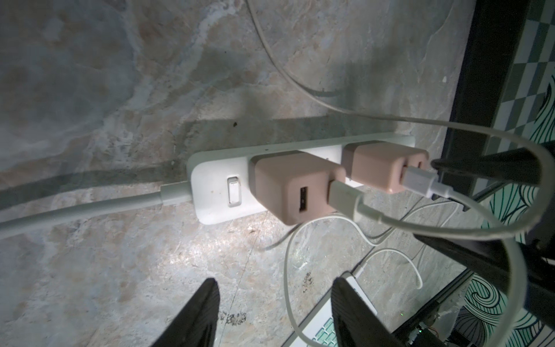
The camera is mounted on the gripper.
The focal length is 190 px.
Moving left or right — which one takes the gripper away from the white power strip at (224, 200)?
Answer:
right
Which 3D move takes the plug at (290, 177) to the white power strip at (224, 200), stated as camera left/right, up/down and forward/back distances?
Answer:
left: 3.8 cm, then down: 1.3 cm, then forward: 2.7 cm
